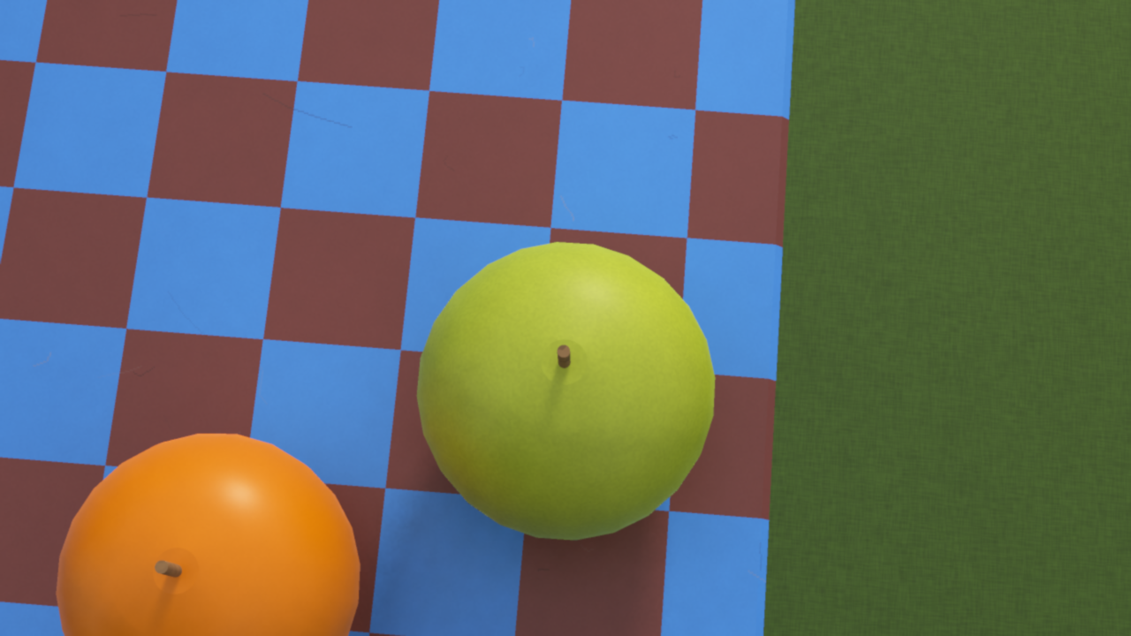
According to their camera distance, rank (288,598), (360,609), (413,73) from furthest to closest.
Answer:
(413,73) → (360,609) → (288,598)

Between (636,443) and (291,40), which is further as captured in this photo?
(291,40)

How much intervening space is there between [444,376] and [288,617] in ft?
0.187

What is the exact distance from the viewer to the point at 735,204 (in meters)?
0.367

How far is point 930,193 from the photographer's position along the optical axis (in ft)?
4.201

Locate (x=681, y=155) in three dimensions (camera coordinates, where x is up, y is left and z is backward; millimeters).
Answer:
(40, -29, -370)

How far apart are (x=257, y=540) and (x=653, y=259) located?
0.122m

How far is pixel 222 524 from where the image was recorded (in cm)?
29.4

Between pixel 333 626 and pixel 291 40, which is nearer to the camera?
pixel 333 626

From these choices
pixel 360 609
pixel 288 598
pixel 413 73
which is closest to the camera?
pixel 288 598

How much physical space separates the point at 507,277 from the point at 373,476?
2.79 inches

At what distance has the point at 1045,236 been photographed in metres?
1.270

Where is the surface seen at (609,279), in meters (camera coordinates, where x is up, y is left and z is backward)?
(0.008, -0.009, -0.307)

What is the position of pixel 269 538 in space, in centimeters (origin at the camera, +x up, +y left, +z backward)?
(-4.4, 5.9, -29.6)

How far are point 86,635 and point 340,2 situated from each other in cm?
17.1

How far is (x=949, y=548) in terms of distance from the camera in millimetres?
1209

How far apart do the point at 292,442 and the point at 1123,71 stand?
112.5 cm

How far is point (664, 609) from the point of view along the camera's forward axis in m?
0.344

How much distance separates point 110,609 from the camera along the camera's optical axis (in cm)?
29.2

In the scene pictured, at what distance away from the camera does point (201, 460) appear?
30.4 cm

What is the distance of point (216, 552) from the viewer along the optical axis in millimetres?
292

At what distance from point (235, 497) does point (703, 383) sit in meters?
0.098

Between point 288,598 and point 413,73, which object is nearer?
point 288,598
